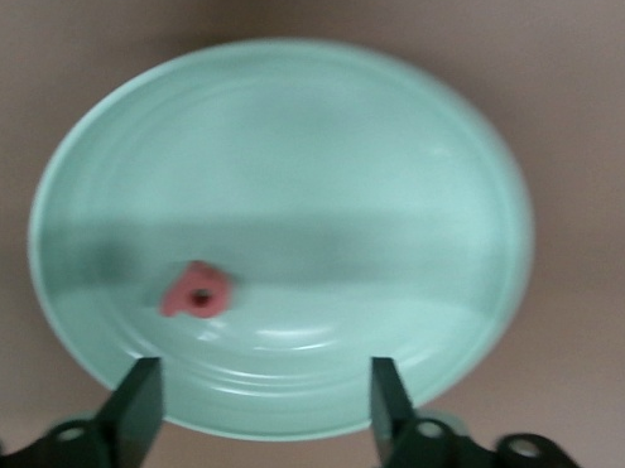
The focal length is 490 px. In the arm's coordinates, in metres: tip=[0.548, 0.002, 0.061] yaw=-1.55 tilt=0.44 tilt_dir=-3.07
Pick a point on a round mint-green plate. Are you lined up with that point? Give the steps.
Round mint-green plate: at (320, 169)
Spot straight below the gripper: (269, 260)
Error right in the picture: about 0.023 m
Error up in the picture: about 0.045 m
Picture right, in the arm's axes = (cos(yaw), sin(yaw)) = (cos(-1.55), sin(-1.55)) = (0.021, -1.000)
Picture up, in the arm's axes = (-sin(yaw), cos(yaw)) = (1.000, 0.021)
Move = error right * picture right + error up * picture up = 0.023 * (0.021, -1.000) + 0.045 * (1.000, 0.021) = (0.045, -0.022) m
Goal = tip + move = (0.548, 0.002) + (0.045, -0.022) = (0.593, -0.020) m
Length of the move = sqrt(0.045^2 + (-0.022)^2) = 0.050 m
Lined up (within 0.02 m)? 0.050 >= 0.02, so no
